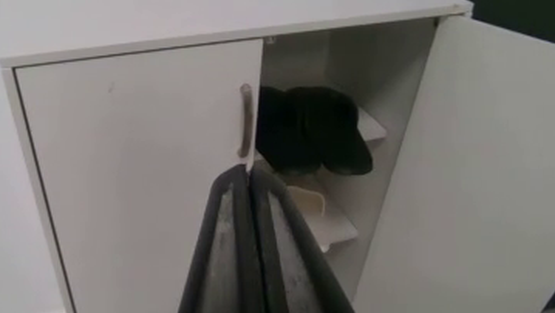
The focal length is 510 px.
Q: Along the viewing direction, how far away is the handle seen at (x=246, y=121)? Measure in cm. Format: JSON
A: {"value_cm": 58.3}
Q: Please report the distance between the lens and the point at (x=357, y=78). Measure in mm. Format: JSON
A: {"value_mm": 868}
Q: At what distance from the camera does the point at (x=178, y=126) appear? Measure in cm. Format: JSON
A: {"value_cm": 55.0}
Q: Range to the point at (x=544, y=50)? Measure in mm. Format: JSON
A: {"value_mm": 589}
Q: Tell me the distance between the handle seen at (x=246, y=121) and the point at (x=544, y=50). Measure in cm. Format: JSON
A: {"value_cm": 32.2}
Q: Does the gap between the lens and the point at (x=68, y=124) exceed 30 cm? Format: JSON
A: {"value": true}
